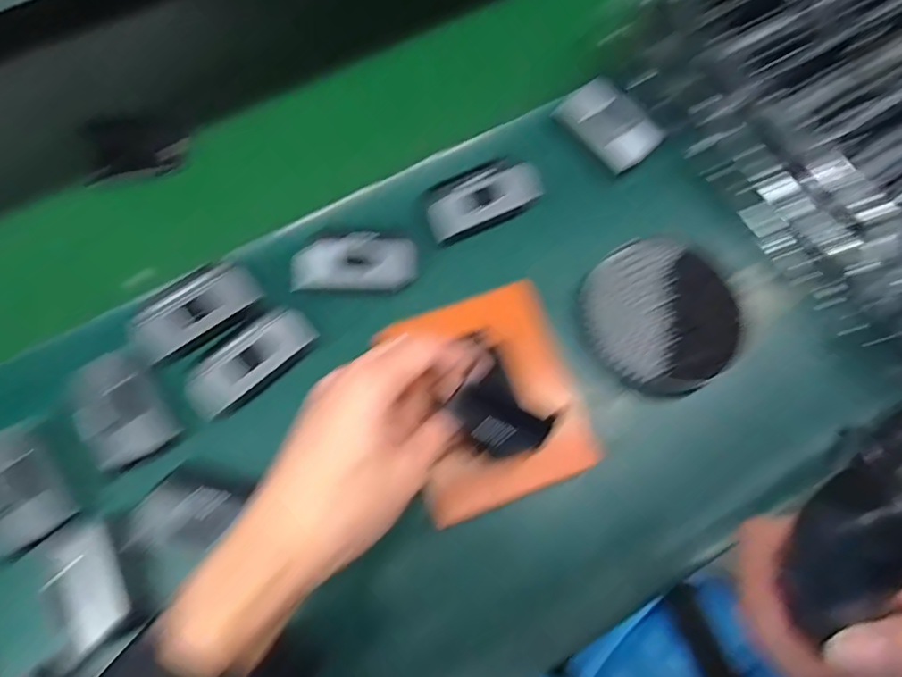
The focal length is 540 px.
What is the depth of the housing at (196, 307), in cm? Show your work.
Opposite edges: (134, 343), (249, 273)
Real size ≈ 9.6 cm
Size in pixels = √((249 - 134)² + (343 - 273)²) = 135 px
Depth = focal length × real size / size in pixels = 540 × 9.6 / 135 = 38.4 cm
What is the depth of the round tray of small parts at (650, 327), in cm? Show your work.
Opposite edges: (581, 317), (741, 317)
Real size ≈ 11.8 cm
Size in pixels = 741 - 581 = 160 px
Depth = focal length × real size / size in pixels = 540 × 11.8 / 160 = 39.8 cm
